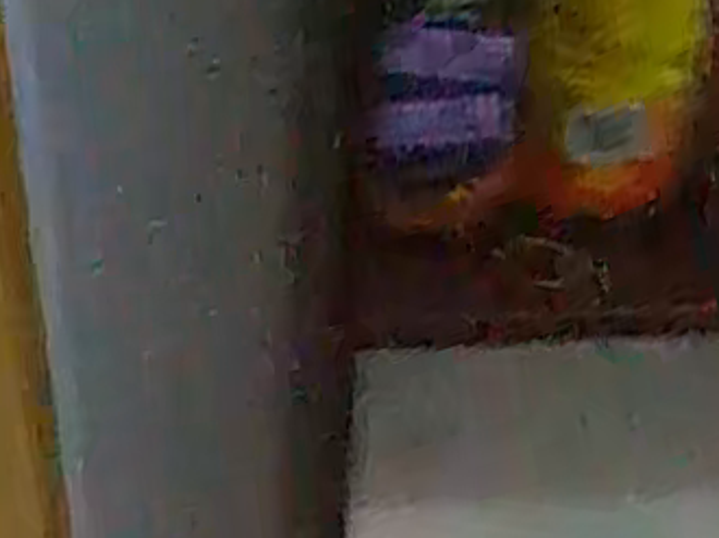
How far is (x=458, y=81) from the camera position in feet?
1.77

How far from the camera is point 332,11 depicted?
0.52m

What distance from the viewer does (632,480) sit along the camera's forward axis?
0.85m

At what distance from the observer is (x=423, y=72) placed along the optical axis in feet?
1.73

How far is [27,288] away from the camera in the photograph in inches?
20.91

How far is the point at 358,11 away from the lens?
21.18 inches

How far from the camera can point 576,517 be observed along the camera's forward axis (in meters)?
0.86

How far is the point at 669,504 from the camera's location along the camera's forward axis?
86.4 cm
